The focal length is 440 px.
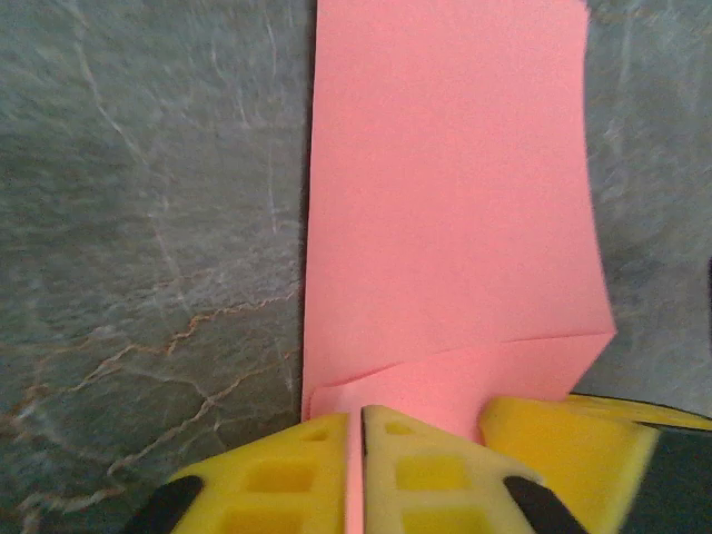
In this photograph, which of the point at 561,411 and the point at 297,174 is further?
the point at 561,411

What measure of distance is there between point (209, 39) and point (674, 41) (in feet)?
0.62

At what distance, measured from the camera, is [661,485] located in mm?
96

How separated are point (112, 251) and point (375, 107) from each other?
0.06m

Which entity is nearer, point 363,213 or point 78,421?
point 78,421

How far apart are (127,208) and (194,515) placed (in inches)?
1.81

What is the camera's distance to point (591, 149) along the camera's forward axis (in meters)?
0.15

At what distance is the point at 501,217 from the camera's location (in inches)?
4.91

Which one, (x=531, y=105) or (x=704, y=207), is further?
(x=704, y=207)

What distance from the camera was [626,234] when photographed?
17.5cm

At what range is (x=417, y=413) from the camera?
0.11 meters

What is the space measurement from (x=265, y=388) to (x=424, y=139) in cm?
6.7

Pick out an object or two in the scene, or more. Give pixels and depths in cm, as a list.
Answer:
- paper (445, 189): 11.0 cm

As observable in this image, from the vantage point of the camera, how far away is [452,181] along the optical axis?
0.365ft

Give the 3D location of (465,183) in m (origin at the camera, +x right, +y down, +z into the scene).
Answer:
(0.030, -0.022, 0.114)

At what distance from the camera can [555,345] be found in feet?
0.50

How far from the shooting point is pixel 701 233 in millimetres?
226

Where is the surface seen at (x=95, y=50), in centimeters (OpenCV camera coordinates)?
(-3.7, -3.2, 6.4)
